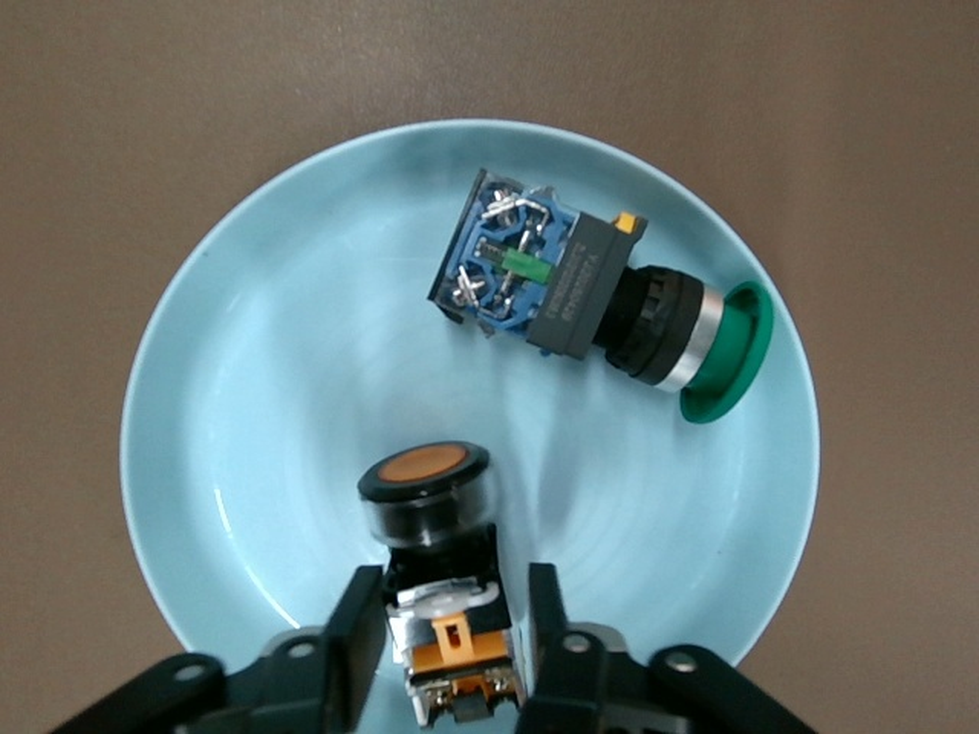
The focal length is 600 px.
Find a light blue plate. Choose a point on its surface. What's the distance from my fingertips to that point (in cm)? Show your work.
Where the fingertips would meet: at (457, 597), depth ≈ 16.4 cm
Light blue plate: at (297, 360), depth ≈ 16.8 cm
Forward = object depth − fingertip depth = 16.8 − 16.4 = 0.4 cm
Right of the fingertips ≈ -4.5 cm
Down from the fingertips ≈ -6.6 cm
Total distance = √(forward² + right² + down²) = √(0.4² + (-4.5)² + (-6.6)²) = 8.0 cm
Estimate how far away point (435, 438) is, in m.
0.174
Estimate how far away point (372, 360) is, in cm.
16.9
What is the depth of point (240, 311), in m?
0.162
